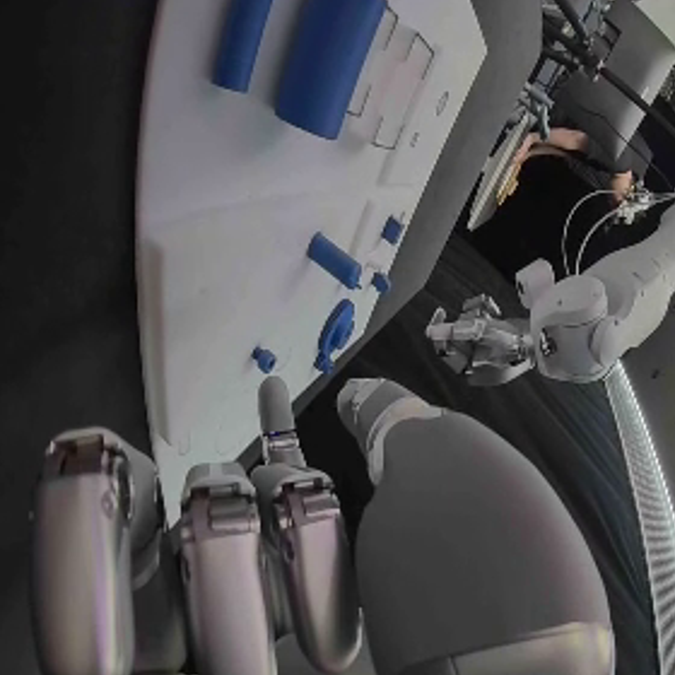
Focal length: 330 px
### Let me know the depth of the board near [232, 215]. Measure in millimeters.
around 156 millimeters

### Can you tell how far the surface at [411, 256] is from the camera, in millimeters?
around 583 millimeters

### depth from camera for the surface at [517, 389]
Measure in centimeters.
around 142.7 centimeters

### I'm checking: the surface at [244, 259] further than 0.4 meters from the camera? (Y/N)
N

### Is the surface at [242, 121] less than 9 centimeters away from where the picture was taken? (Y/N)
N

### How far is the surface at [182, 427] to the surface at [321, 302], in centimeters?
around 16.8 centimeters

